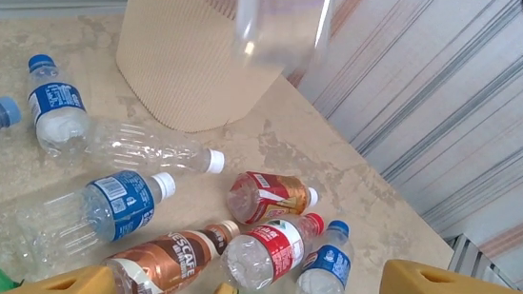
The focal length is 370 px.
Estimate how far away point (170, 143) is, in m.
0.438
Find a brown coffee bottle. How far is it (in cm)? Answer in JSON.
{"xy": [170, 260], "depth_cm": 34.4}
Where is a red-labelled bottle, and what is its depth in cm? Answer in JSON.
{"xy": [270, 250], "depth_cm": 39.2}
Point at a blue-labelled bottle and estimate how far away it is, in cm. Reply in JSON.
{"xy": [327, 264], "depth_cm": 44.2}
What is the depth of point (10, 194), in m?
0.374
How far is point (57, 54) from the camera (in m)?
0.531
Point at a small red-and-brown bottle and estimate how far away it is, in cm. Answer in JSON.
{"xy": [270, 195], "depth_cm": 45.9}
